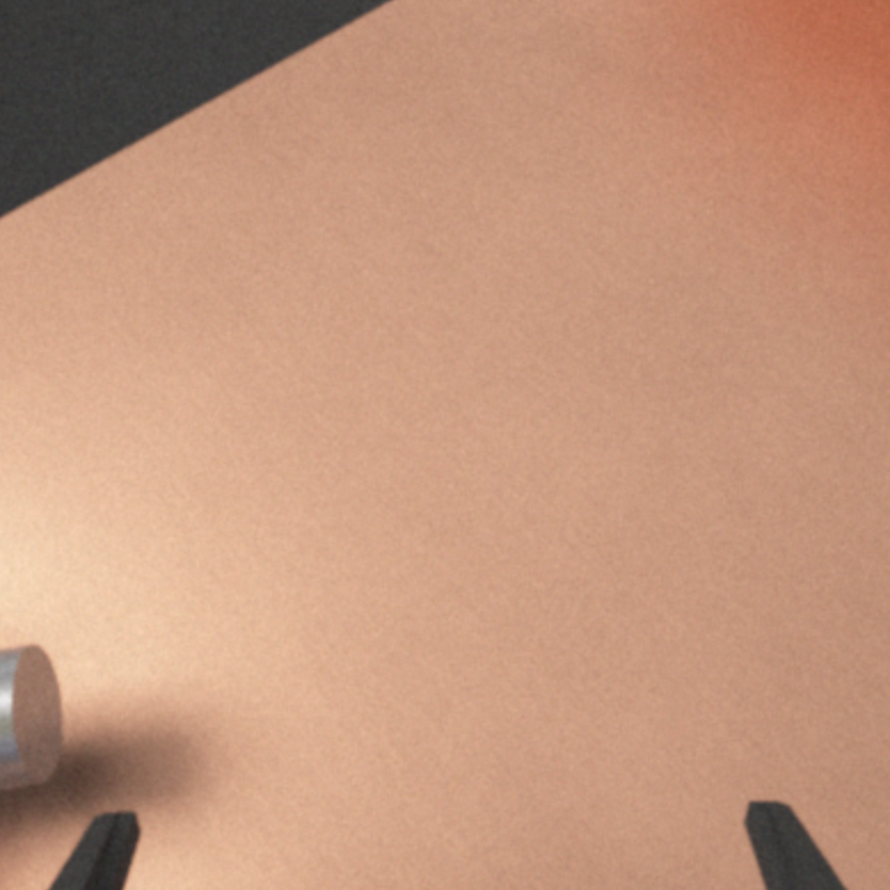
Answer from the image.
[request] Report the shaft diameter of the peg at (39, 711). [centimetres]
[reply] 3.0
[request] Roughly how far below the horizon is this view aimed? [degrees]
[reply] 62
